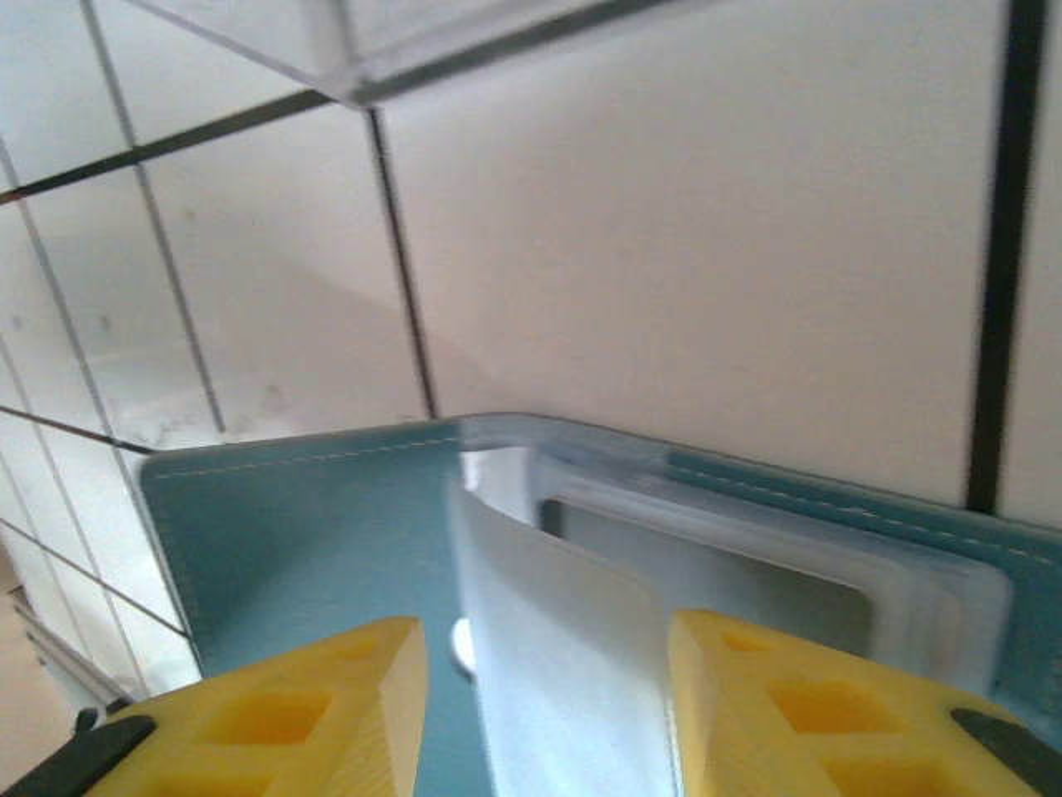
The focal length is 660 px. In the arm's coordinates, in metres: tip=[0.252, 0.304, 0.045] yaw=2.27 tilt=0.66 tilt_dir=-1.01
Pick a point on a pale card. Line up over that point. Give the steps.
Pale card: pixel (556, 590)
Where the gripper would land: (592, 602)
Error right in the picture ≈ -0.006 m
Error up in the picture ≈ 0.000 m
Picture right, in the arm's axes = (cos(yaw), sin(yaw)) = (cos(2.27), sin(2.27)) = (-0.644, 0.765)
Picture up, in the arm's axes = (-sin(yaw), cos(yaw)) = (-0.765, -0.644)
Move = error right × picture right + error up × picture up = -0.006 × (-0.644, 0.765) + 0.000 × (-0.765, -0.644) = (0.004, -0.005) m
New position = tip + move = (0.252, 0.304) + (0.004, -0.005) = (0.256, 0.299) m
Length of the move = √(0.004² + (-0.005)²) = 0.006 m
Lined up already (within 0.02 m)? 0.006 < 0.02, so yes
